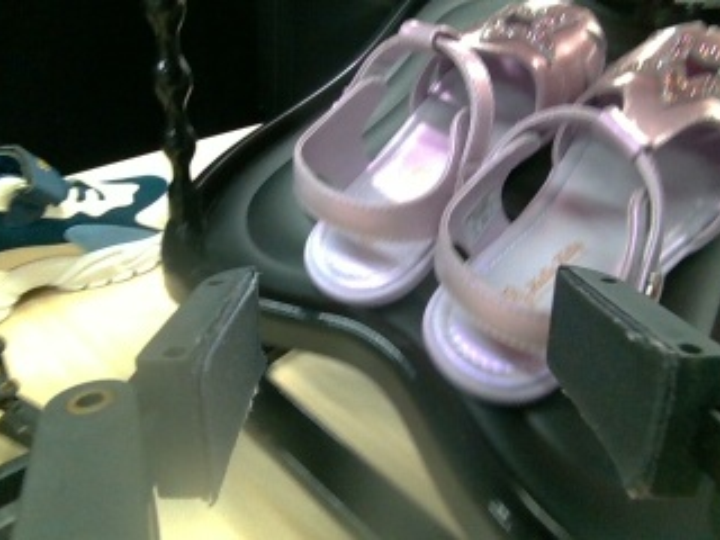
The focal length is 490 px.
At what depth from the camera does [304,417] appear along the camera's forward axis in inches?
10.47

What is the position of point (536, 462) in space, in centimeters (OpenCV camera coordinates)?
(5.2, 5.6, 14.2)

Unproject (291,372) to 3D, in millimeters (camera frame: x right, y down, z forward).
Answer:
(-43, 64, 304)

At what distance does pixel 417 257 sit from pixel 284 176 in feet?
0.35

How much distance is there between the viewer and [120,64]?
4.000ft

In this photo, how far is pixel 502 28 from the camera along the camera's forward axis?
215 millimetres

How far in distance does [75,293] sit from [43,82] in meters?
1.06

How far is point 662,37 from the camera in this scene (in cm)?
19.5

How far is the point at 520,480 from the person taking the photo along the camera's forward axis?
0.457 ft

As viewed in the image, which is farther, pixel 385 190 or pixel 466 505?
pixel 385 190

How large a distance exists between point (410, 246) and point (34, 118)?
1311 mm

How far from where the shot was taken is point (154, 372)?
0.07 m

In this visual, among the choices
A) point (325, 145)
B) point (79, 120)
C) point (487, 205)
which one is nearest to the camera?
point (487, 205)

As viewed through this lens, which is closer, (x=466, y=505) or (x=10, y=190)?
(x=466, y=505)

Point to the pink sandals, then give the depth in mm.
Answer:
[514, 212], 194 mm

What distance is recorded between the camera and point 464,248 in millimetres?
177

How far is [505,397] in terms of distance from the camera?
147 millimetres

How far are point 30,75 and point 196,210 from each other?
46.89 inches
